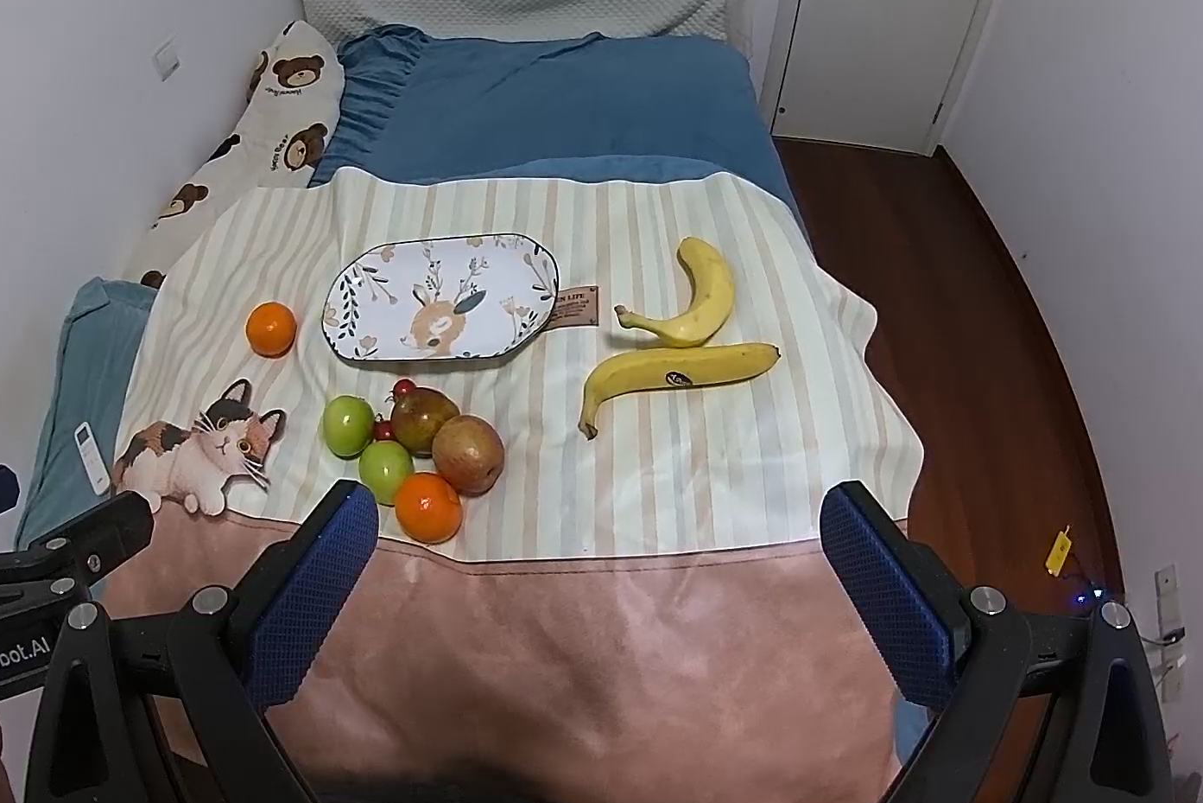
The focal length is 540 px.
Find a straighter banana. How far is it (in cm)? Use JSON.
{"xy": [643, 370], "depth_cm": 46.2}
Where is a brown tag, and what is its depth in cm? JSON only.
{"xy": [576, 308], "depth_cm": 52.5}
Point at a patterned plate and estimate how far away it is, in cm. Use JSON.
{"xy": [456, 296], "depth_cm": 56.3}
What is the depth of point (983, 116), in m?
1.589
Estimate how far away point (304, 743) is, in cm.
30.2
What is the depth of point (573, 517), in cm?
41.0
